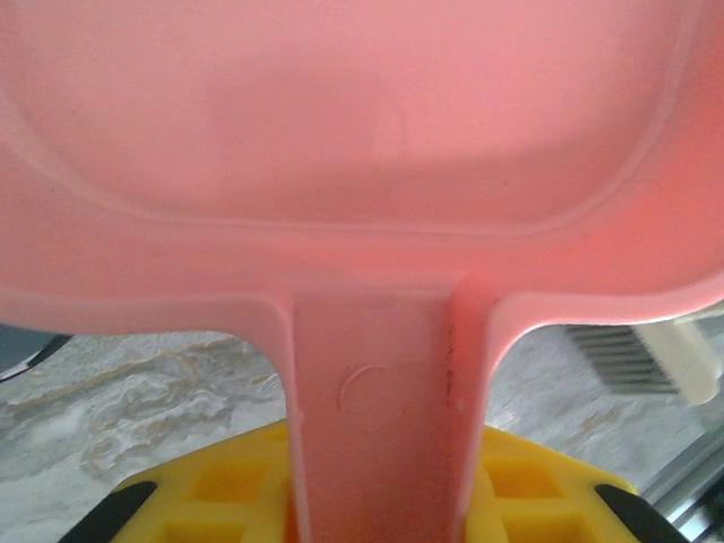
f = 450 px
Judging by eye, the spot at pixel x=404, y=49 is 3.1 in from the camera.
In this image, the depth of the spot at pixel x=594, y=221 is roughly 3.2 in.
The camera sees the spot at pixel x=88, y=175 at a depth of 3.1 in.
The range from the camera to the spot at pixel x=480, y=118 is 3.2 in.
